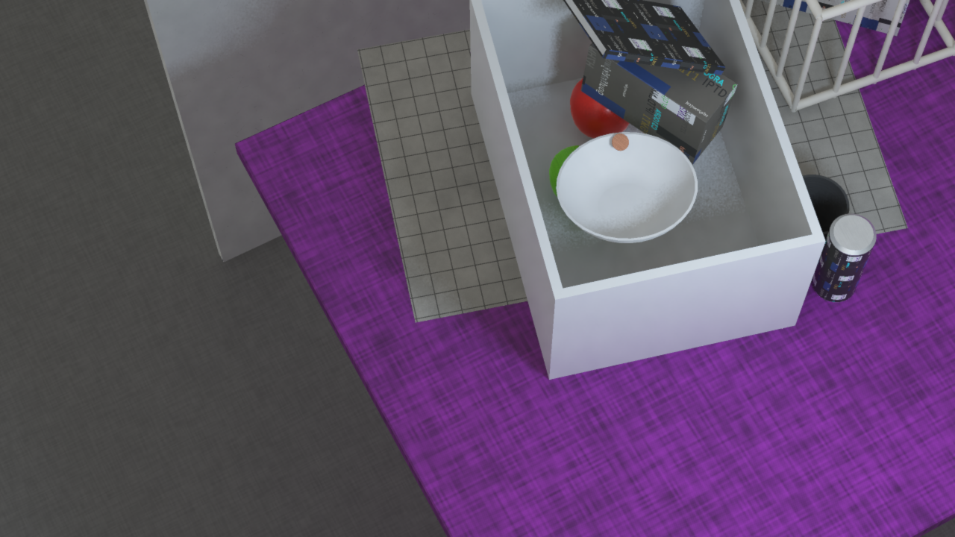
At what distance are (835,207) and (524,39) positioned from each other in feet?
1.385

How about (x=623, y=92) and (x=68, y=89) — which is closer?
(x=623, y=92)

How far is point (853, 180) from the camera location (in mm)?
2268

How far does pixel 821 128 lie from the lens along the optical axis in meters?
2.301

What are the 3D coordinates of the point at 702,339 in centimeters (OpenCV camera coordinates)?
(26.3, 8.3, 215.5)

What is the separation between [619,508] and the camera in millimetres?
2085

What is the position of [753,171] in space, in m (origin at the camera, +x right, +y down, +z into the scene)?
(0.326, -0.115, 2.177)

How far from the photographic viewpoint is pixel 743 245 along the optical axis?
2226 millimetres

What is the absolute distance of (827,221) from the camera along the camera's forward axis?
7.253 feet

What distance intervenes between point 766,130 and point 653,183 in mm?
143

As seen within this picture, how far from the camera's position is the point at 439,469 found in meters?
2.107

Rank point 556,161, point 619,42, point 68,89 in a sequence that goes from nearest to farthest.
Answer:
1. point 619,42
2. point 556,161
3. point 68,89

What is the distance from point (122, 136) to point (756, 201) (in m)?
1.387

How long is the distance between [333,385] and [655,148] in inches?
40.28

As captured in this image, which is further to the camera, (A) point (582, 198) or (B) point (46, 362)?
(B) point (46, 362)

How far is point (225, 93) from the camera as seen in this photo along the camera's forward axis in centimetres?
267.1

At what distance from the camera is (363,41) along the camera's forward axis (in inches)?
107.79
